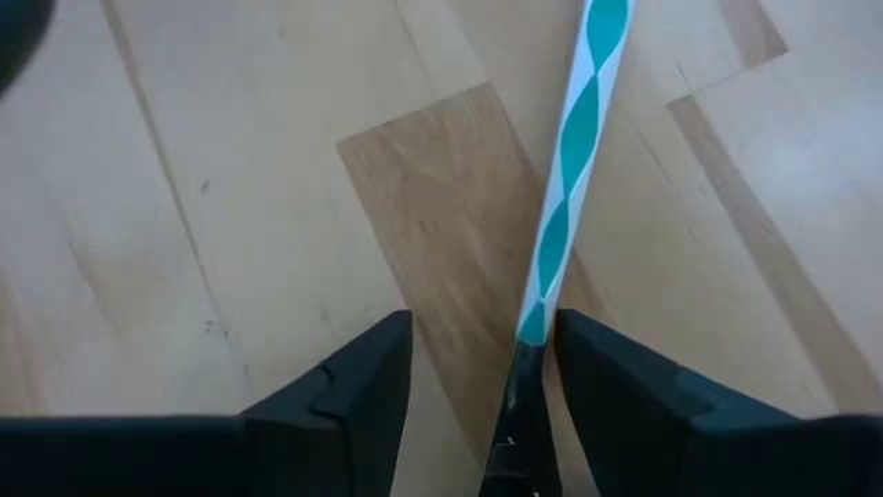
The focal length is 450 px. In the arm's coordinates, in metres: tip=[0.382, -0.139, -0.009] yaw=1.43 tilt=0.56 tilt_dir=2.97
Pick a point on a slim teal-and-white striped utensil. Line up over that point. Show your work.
Slim teal-and-white striped utensil: pixel (569, 164)
Where the gripper would land: (485, 330)
Gap right in the image: about 0.019 m
Gap up in the image: about 0.037 m
Image right, in the arm's axes = (cos(yaw), sin(yaw)) = (cos(1.43), sin(1.43)) = (0.140, 0.990)
Image up, in the arm's axes = (-sin(yaw), cos(yaw)) = (-0.990, 0.140)
Move = gap right * image right + gap up * image up = 0.019 * (0.140, 0.990) + 0.037 * (-0.990, 0.140) = (-0.034, 0.024) m
Goal = tip + move = (0.382, -0.139) + (-0.034, 0.024) = (0.348, -0.115) m
Length of the move = sqrt((-0.034)^2 + 0.024^2) = 0.042 m
Lined up already (within 0.02 m)? 0.042 >= 0.02, so no
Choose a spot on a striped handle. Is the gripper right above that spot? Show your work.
Striped handle: pixel (542, 311)
Where the gripper would land: (485, 330)
Gap right in the image: about 0.012 m
Gap up in the image: about 0.004 m
Image right, in the arm's axes = (cos(yaw), sin(yaw)) = (cos(1.43), sin(1.43)) = (0.140, 0.990)
Image up, in the arm's axes = (-sin(yaw), cos(yaw)) = (-0.990, 0.140)
Move = gap right * image right + gap up * image up = 0.012 * (0.140, 0.990) + 0.004 * (-0.990, 0.140) = (-0.002, 0.012) m
Goal = tip + move = (0.382, -0.139) + (-0.002, 0.012) = (0.380, -0.127) m
Length of the move = sqrt((-0.002)^2 + 0.012^2) = 0.012 m
Lined up (within 0.02 m)? 0.012 < 0.02, so yes
